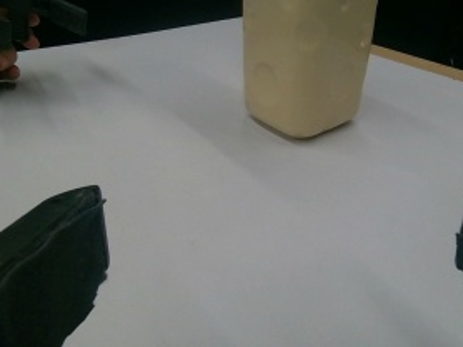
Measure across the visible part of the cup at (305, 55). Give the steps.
Physical size ≈ 9.6 cm
Edges: (243, 55), (368, 55)
Size in the image = 368 - 243 = 125 px
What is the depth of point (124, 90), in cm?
38.0
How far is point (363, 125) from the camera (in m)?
0.31
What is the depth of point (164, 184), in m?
0.24
